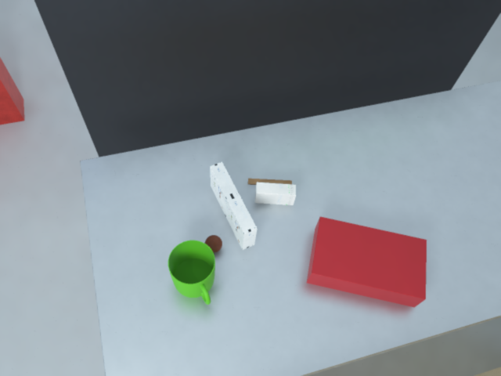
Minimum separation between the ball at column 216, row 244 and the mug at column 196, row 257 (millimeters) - 18 mm
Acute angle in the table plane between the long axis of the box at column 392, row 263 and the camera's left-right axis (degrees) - 12 degrees
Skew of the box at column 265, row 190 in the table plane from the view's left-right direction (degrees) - 2 degrees
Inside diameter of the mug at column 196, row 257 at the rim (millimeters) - 92 mm
